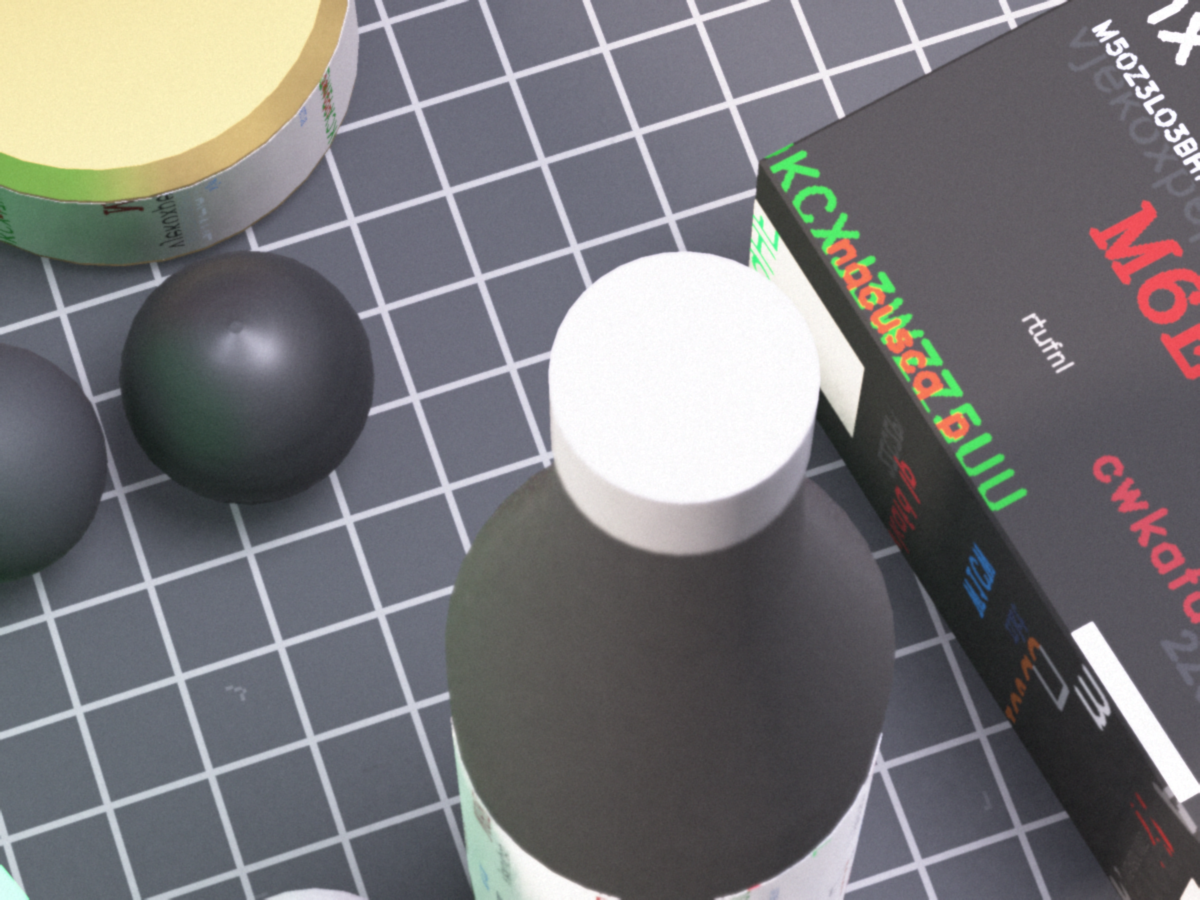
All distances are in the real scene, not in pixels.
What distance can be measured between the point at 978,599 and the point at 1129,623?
0.042 m

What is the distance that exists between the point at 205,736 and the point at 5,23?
0.127m

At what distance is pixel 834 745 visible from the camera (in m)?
0.510

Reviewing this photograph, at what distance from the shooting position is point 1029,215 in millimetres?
630

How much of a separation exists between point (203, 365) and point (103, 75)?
2.35 inches

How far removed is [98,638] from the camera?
669mm

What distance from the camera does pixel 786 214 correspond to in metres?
0.635

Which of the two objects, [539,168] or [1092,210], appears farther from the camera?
[539,168]

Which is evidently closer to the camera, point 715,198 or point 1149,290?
point 1149,290

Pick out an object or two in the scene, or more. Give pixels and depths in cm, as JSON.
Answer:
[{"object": "ball", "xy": [247, 377], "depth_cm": 64.2}]

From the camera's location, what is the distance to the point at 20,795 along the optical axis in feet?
2.161

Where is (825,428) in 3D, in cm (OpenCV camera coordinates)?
(3.9, -0.4, 68.0)

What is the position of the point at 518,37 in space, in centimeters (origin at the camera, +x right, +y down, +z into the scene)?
(-1.5, -7.5, 71.0)

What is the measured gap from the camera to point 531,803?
0.513 meters

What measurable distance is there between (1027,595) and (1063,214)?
2.49 inches

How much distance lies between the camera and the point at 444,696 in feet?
2.182

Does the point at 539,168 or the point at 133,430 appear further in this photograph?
the point at 539,168

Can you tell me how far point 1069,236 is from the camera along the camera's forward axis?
0.629 meters
